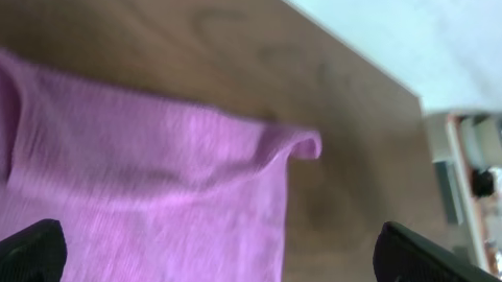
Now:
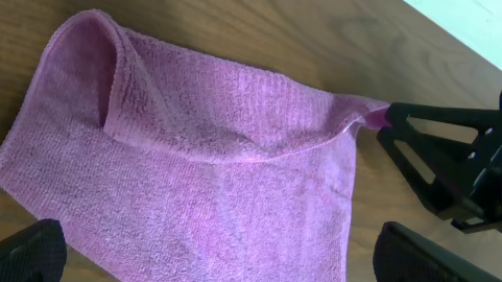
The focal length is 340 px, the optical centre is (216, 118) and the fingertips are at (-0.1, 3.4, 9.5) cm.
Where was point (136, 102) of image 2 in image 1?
[47, 151]
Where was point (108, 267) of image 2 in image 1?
out of view
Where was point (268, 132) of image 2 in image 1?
[197, 169]
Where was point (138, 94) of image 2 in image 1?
[49, 142]
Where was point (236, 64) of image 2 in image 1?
[162, 101]
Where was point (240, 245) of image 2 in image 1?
out of view
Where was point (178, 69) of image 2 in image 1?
[98, 111]
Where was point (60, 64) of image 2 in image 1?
out of view
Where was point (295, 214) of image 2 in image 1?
[228, 250]
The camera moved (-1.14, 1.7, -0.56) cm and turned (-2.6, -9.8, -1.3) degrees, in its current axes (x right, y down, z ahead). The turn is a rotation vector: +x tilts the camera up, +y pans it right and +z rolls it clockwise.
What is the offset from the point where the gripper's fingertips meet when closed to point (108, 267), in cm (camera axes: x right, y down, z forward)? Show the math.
Match in image 1: out of view, so can't triangulate
Depth by eye: about 19.0 cm
Right of the camera = (x - centre x) * depth / focal length = (108 - 216) * 19.0 / 340 = -6.0 cm
Down from the camera = (y - centre y) * depth / focal length = (267 - 118) * 19.0 / 340 = 8.3 cm
From the fingertips = (right, down, depth) - fingertips = (-6.0, 8.3, 19.0) - (-0.1, 3.4, 9.5) = (-5.9, 4.9, 9.5) cm
Between the fingers? no
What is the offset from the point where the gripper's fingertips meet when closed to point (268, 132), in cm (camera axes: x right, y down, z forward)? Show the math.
Match in image 1: (197, 169)
Lens distortion: small
Without the rotation = (197, 169) rotated by (2.6, 9.8, 1.3) degrees = (254, 154)
Parallax in y = 154 - 132 = 22 px
Pixels from centre = 154 - 118 = 36 px
Depth = (focal length * move down - pixels from centre * move ahead) / parallax = (340 * 1.7 - 36 * (-0.56)) / 22 = (578 - (-20.16)) / 22 = 598.16 / 22 = 27.2 cm
Right of the camera = (x - centre x) * depth / focal length = (268 - 216) * 27.2 / 340 = 4.2 cm
Down from the camera = (y - centre y) * depth / focal length = (132 - 118) * 27.2 / 340 = 1.1 cm
From the fingertips = (right, down, depth) - fingertips = (4.2, 1.1, 27.2) - (-0.1, 3.4, 9.5) = (4.3, -2.3, 17.7) cm
Between the fingers? no
